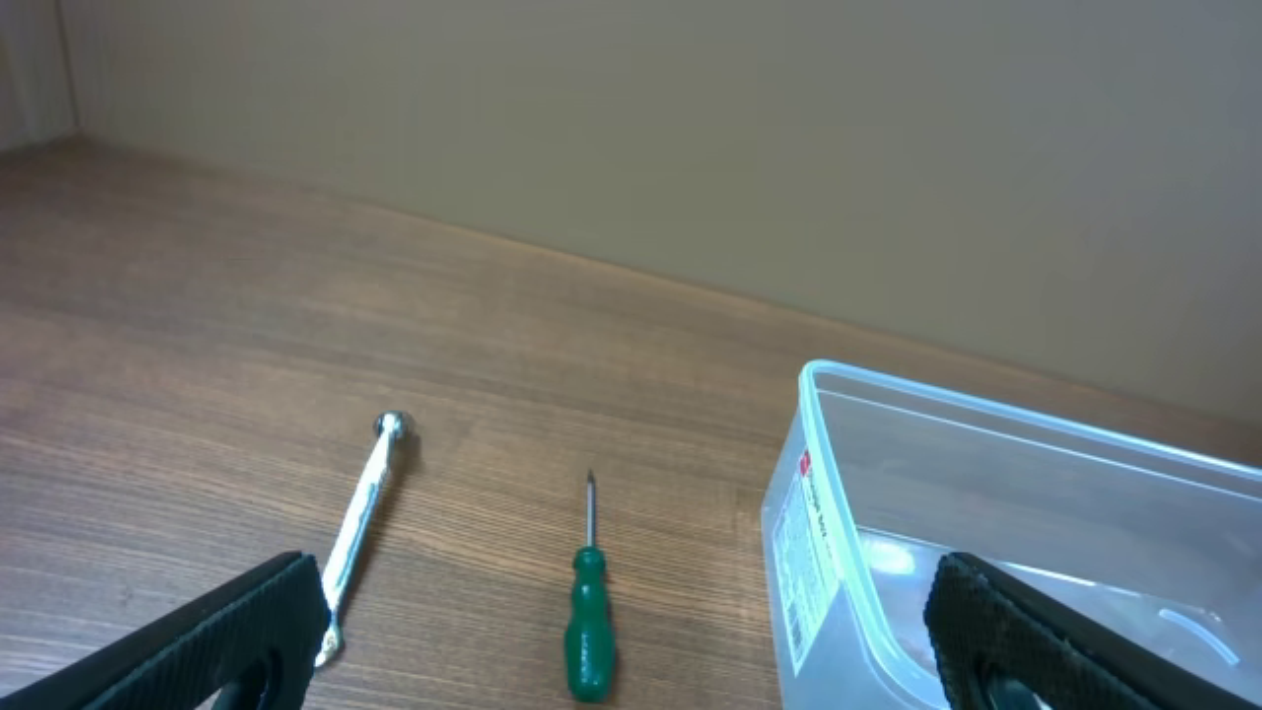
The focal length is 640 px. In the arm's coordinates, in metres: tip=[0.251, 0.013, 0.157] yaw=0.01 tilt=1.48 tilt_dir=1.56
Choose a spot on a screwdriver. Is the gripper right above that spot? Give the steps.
Screwdriver: pixel (588, 632)
Where the gripper would land: below the picture
Offset right in the picture ~ 0.018 m
Offset up in the picture ~ 0.102 m
Picture right, in the arm's axes = (cos(yaw), sin(yaw)) = (cos(0.01), sin(0.01)) = (1.000, 0.010)
Picture up, in the arm's axes = (-sin(yaw), cos(yaw)) = (-0.010, 1.000)
Move = offset right * picture right + offset up * picture up = 0.018 * (1.000, 0.010) + 0.102 * (-0.010, 1.000) = (0.017, 0.102) m
Target = tip + move = (0.251, 0.013) + (0.017, 0.102) = (0.268, 0.115) m
Length of the move = sqrt(0.017**2 + 0.102**2) = 0.103 m
Lined up (within 0.02 m)? 0.103 >= 0.02, so no
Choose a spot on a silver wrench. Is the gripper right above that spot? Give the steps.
Silver wrench: pixel (391, 425)
Where the gripper would land: below the picture
Offset right in the picture ~ -0.094 m
Offset up in the picture ~ 0.203 m
Picture right, in the arm's axes = (cos(yaw), sin(yaw)) = (cos(0.01), sin(0.01)) = (1.000, 0.010)
Picture up, in the arm's axes = (-sin(yaw), cos(yaw)) = (-0.010, 1.000)
Move = offset right * picture right + offset up * picture up = -0.094 * (1.000, 0.010) + 0.203 * (-0.010, 1.000) = (-0.096, 0.202) m
Target = tip + move = (0.251, 0.013) + (-0.096, 0.202) = (0.155, 0.215) m
Length of the move = sqrt((-0.096)**2 + 0.202**2) = 0.224 m
Lined up (within 0.02 m)? 0.224 >= 0.02, so no
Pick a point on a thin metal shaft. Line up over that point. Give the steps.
Thin metal shaft: pixel (594, 499)
Where the gripper would land: below the picture
Offset right in the picture ~ 0.018 m
Offset up in the picture ~ 0.193 m
Picture right, in the arm's axes = (cos(yaw), sin(yaw)) = (cos(0.01), sin(0.01)) = (1.000, 0.010)
Picture up, in the arm's axes = (-sin(yaw), cos(yaw)) = (-0.010, 1.000)
Move = offset right * picture right + offset up * picture up = 0.018 * (1.000, 0.010) + 0.193 * (-0.010, 1.000) = (0.016, 0.193) m
Target = tip + move = (0.251, 0.013) + (0.016, 0.193) = (0.267, 0.206) m
Length of the move = sqrt(0.016**2 + 0.193**2) = 0.194 m
Lined up already (within 0.02 m)? 0.194 >= 0.02, so no
